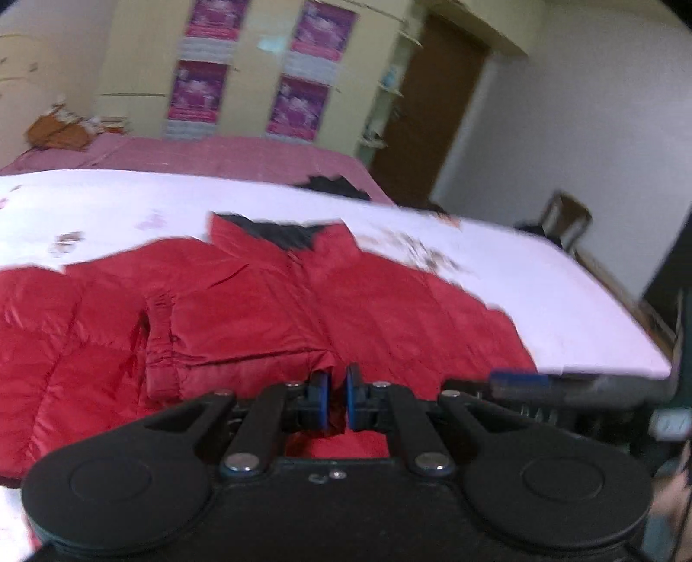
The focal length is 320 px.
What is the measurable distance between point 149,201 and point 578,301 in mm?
771

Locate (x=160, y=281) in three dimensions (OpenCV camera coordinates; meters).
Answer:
(-0.147, -0.013, 0.238)

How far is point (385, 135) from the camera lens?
106.18 inches

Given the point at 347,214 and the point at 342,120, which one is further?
the point at 342,120

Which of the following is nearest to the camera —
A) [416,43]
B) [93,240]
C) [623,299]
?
[93,240]

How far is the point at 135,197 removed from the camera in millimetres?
346

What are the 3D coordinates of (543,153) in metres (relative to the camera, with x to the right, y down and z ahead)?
(1.612, -1.153, 2.062)

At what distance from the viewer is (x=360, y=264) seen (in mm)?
364

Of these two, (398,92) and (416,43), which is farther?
(398,92)

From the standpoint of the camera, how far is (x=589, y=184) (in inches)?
67.58

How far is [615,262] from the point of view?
5.169 ft

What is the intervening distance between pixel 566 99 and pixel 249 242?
9.076 ft

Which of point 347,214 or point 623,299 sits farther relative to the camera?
point 623,299

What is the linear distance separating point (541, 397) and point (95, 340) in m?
0.274

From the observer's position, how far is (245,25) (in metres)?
1.455

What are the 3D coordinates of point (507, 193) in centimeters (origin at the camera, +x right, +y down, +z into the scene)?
(143.3, -90.4, 246.4)

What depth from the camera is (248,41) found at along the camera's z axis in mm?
1544

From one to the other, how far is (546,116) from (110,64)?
319.4 centimetres

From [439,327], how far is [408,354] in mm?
61

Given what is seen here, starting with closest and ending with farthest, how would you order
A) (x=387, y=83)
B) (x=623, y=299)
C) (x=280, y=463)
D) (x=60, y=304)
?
(x=280, y=463)
(x=60, y=304)
(x=623, y=299)
(x=387, y=83)

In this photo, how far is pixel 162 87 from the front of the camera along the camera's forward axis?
1537 mm

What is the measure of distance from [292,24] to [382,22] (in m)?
0.636

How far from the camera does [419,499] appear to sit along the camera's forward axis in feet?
0.167
